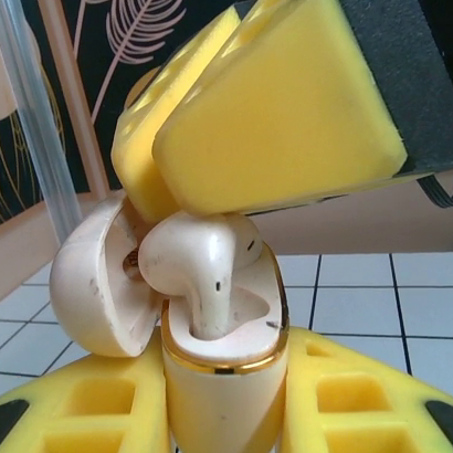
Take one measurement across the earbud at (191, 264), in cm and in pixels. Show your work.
Physical size ≈ 1.7 cm
Edges: (141, 243), (231, 281)
Apparent size = √((231 - 141)² + (281 - 243)²) = 98 px
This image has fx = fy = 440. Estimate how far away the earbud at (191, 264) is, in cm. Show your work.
Distance = focal length · physical size / apparent size = 440 · 1.7 / 98 = 7.6 cm
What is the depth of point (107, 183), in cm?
81.9
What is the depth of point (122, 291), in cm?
7.2
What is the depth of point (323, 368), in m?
0.072
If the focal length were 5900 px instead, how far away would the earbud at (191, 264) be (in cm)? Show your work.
Distance = focal length · physical size / apparent size = 5900 · 1.7 / 98 = 102.3 cm
